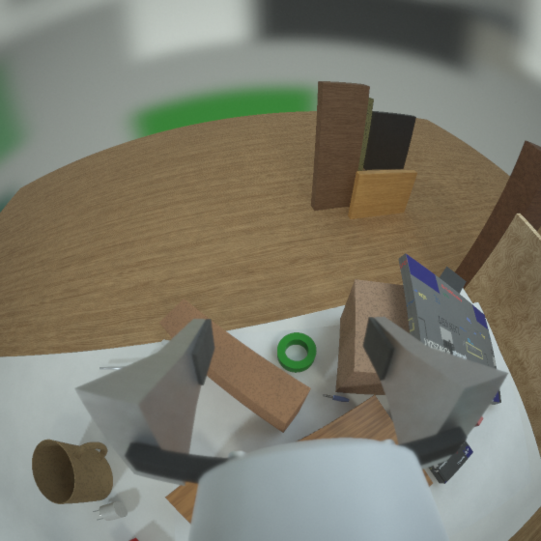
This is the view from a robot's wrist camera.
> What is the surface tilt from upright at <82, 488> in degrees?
approx. 0 deg
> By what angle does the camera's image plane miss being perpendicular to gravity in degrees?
approx. 40 deg
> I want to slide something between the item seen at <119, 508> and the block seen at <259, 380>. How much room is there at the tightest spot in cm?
approx. 23.5 cm
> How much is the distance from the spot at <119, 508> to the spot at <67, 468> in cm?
approx. 11.2 cm
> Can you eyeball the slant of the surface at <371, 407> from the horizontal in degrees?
approx. 0 deg
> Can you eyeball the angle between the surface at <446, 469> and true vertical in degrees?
approx. 90 deg
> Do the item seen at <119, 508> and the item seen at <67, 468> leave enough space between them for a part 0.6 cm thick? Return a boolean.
true
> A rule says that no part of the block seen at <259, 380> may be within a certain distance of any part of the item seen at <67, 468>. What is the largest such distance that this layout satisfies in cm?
approx. 17.6 cm
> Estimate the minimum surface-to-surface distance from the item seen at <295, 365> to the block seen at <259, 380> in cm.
approx. 4.0 cm
